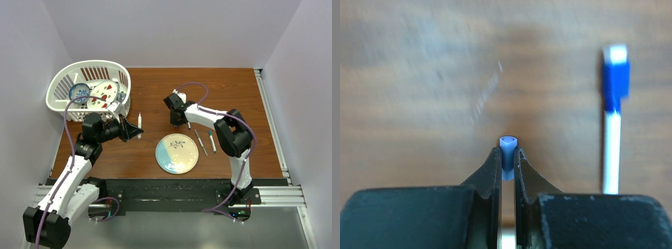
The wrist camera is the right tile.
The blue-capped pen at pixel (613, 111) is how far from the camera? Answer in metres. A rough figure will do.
0.13 m.
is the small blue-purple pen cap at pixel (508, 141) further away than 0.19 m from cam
No.
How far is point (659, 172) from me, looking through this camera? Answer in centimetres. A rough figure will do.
15 cm.
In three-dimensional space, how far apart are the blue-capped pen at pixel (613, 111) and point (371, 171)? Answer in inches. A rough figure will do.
8 in.
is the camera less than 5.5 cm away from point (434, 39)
No.
